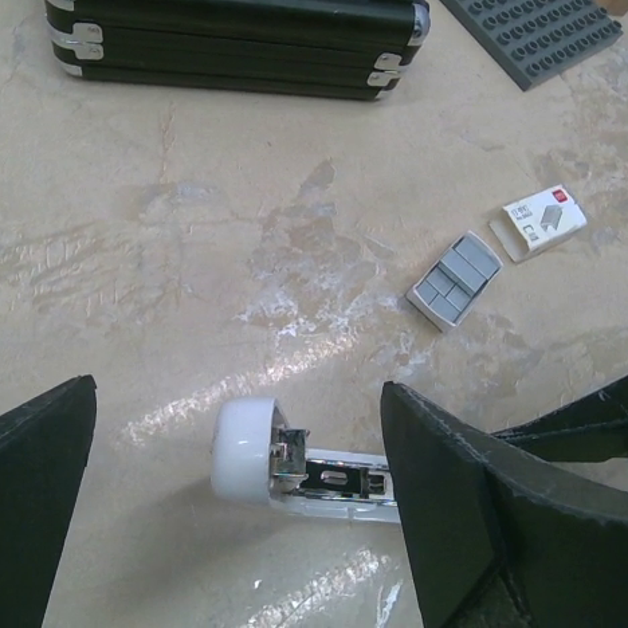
forward TCP travel left to the black case at <333, 40>	221 millimeters
the black case at <333, 40> left-right offset from the fingertips	47 millimeters right
